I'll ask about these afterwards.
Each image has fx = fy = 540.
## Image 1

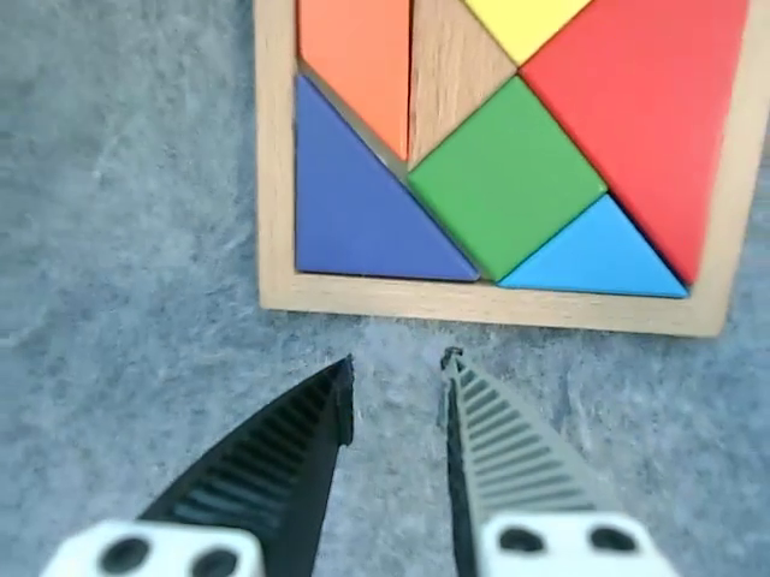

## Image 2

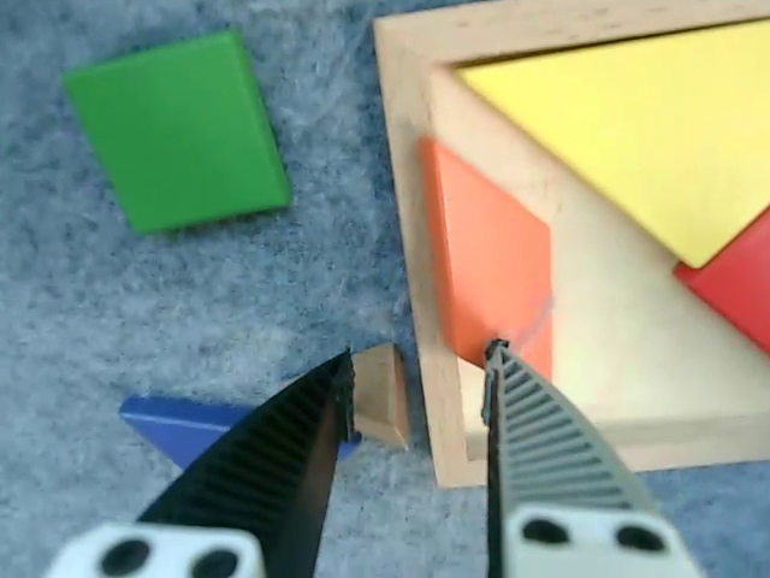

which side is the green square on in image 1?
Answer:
right
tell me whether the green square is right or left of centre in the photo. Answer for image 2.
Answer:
left
